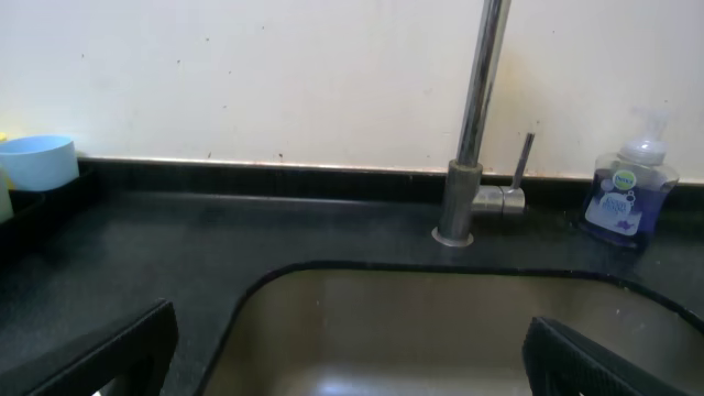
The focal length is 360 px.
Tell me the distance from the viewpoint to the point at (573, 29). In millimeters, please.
418 mm

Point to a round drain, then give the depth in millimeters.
I can't spot any round drain.

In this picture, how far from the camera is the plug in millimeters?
The camera can't see the plug from here.

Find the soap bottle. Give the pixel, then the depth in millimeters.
(626, 198), 412 mm

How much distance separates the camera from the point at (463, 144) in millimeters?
376 mm

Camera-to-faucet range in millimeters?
360 mm

